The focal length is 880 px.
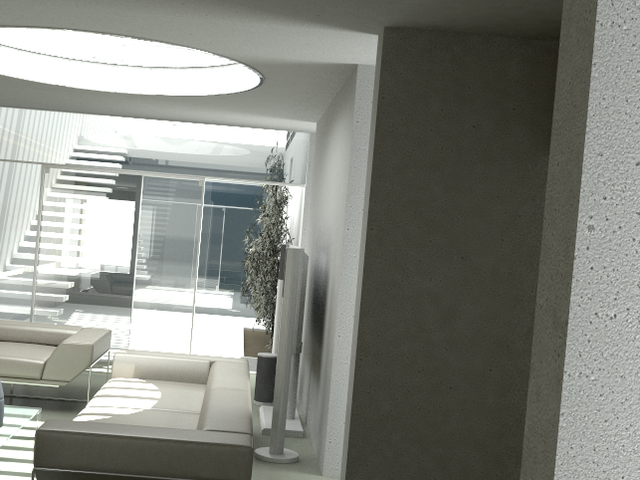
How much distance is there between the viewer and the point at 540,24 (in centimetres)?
448

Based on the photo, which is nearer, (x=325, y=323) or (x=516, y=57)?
(x=516, y=57)

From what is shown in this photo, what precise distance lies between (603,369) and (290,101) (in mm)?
6012

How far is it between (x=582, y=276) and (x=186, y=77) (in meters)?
6.24

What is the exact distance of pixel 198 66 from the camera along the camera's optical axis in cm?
756

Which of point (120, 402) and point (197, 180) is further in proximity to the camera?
point (197, 180)

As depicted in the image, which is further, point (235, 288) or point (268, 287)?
point (235, 288)

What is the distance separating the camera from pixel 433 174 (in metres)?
4.77

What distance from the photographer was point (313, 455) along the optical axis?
20.7 feet

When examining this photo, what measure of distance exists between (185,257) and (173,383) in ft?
11.4

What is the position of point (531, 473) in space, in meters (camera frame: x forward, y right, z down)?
(1.94, 0.45, 0.50)

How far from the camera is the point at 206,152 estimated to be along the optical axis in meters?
9.65

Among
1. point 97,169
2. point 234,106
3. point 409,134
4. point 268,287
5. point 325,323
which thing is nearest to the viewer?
point 409,134

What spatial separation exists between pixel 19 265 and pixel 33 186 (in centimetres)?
88

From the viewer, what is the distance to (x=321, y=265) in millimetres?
7075

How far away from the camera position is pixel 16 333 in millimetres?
7503

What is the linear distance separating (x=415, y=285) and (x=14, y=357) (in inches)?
143

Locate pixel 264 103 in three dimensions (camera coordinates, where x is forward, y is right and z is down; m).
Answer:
(7.82, -0.50, -1.21)

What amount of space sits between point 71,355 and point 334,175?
2500mm

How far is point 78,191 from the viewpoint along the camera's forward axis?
9.48m

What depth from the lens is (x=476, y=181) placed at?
4794 mm

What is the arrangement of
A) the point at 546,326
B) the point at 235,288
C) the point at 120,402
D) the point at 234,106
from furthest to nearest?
the point at 235,288, the point at 234,106, the point at 120,402, the point at 546,326

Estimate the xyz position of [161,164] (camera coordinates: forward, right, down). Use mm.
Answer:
(9598, -1737, -826)
